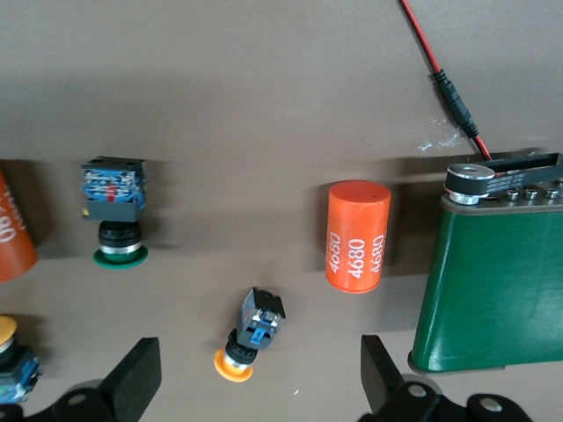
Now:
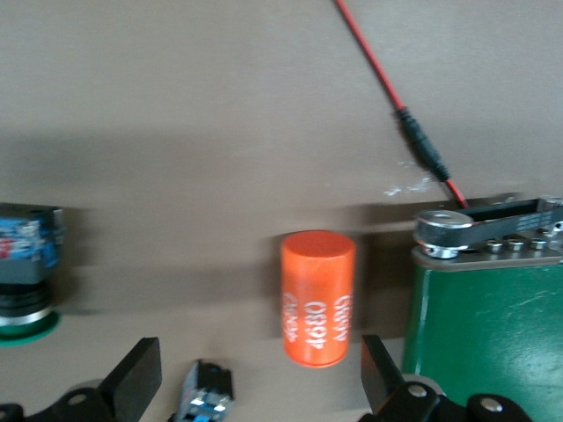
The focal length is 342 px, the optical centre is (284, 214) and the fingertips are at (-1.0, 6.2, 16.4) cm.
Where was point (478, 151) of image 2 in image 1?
[506, 109]
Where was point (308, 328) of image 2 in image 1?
[349, 261]
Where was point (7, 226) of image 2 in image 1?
[113, 175]
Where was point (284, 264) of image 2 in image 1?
[331, 208]
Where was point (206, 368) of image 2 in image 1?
[260, 294]
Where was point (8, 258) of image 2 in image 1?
[115, 201]
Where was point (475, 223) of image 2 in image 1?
[498, 175]
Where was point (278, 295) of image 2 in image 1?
[324, 234]
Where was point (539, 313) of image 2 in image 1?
[548, 253]
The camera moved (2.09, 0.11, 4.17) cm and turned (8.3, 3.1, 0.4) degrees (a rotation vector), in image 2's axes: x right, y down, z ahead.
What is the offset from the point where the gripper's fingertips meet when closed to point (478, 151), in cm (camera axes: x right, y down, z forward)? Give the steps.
Match in image 1: (506, 109)
Lens distortion: small
Corrected for the turn = (506, 109) rotated by (-8.3, -3.1, -0.4) degrees = (473, 162)
Disparity in y = 162 - 151 = 11 px
Pixels from centre = 162 - 214 = -52 px
Depth = (focal length * move down - pixels from centre * move ahead) / disparity = (342 * 0.11 - (-52) * 4.17) / 11 = (37.62 - (-216.84)) / 11 = 254.46 / 11 = 23.1 cm
Right of the camera = (x - centre x) * depth / focal length = (478 - 284) * 23.1 / 342 = 13.1 cm
Down from the camera = (y - centre y) * depth / focal length = (151 - 214) * 23.1 / 342 = -4.3 cm
Offset = (right, down, depth) - fingertips = (13.1, -4.3, 23.1) - (-1.0, 6.2, 16.4) = (14.1, -10.5, 6.7) cm
Would closing now pinch that exact spot? no
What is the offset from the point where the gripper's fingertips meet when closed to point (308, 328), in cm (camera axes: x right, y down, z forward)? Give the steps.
Match in image 1: (349, 261)
Lens distortion: small
Corrected for the turn = (349, 261) rotated by (-8.3, -3.1, -0.4) degrees = (332, 312)
Disparity in x = 332 - 308 = 24 px
Pixels from centre = 332 - 284 = 48 px
Depth = (focal length * move right - pixels from centre * move ahead) / disparity = (342 * 2.09 - 48 * 4.17) / 24 = (714.78 - 200.16) / 24 = 514.62 / 24 = 21.4 cm
Right of the camera = (x - centre x) * depth / focal length = (308 - 284) * 21.4 / 342 = 1.5 cm
Down from the camera = (y - centre y) * depth / focal length = (328 - 214) * 21.4 / 342 = 7.1 cm
Offset = (right, down, depth) - fingertips = (1.5, 7.1, 21.4) - (-1.0, 6.2, 16.4) = (2.5, 0.9, 5.0) cm
Would closing now pinch that exact spot? no
